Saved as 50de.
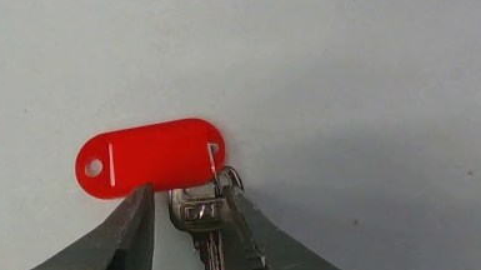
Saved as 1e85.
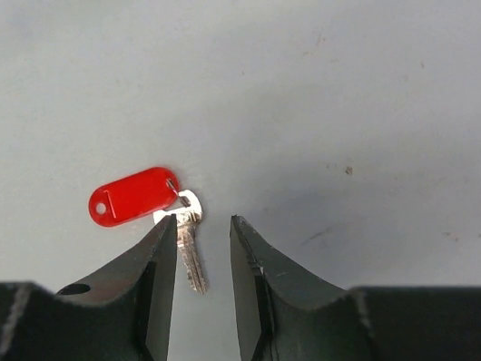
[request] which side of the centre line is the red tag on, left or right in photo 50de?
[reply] left
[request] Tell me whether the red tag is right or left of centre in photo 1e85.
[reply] left
